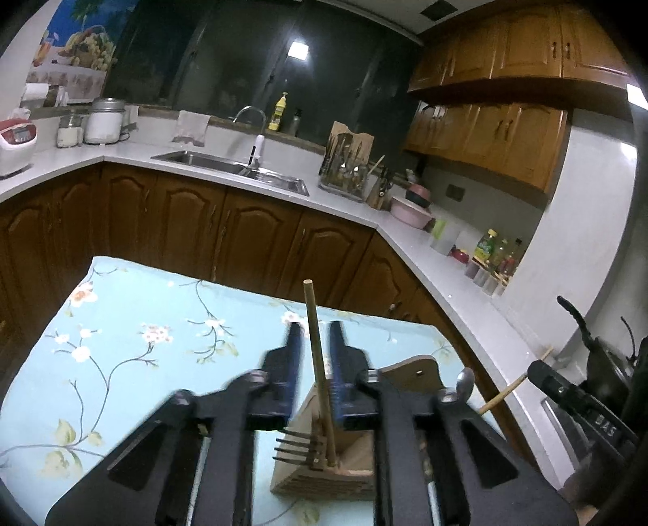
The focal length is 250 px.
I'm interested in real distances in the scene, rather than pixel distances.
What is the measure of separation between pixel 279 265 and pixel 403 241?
59.9 centimetres

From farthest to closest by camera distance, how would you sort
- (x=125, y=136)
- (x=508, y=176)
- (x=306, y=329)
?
(x=125, y=136) → (x=508, y=176) → (x=306, y=329)

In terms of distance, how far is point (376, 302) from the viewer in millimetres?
1015

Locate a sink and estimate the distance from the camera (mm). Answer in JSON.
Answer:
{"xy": [235, 166], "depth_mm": 1321}

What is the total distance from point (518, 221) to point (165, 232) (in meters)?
1.713

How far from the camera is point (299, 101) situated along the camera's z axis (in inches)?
56.33

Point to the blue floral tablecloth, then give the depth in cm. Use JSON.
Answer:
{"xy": [141, 323], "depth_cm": 29.5}

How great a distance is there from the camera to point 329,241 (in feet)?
3.894

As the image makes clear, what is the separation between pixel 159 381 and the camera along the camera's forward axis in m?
0.238

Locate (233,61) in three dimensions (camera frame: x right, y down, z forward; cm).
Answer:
(-54.8, -141.8, 123.9)

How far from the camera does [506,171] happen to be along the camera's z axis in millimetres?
717

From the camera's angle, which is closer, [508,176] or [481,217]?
[508,176]

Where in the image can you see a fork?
(297, 444)

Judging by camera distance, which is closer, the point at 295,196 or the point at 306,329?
the point at 306,329

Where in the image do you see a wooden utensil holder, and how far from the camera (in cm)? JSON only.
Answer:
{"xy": [324, 480], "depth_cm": 13.6}

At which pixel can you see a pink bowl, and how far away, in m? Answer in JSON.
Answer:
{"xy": [411, 210], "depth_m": 1.422}

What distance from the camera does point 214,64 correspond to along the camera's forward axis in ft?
4.022

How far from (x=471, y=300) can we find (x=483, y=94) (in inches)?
40.26

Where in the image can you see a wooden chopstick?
[320,372]

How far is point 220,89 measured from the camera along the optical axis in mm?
1321

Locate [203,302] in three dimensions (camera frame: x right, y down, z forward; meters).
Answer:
(-0.180, 0.061, 0.386)

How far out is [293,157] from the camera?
4.841 ft

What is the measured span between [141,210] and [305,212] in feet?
2.637
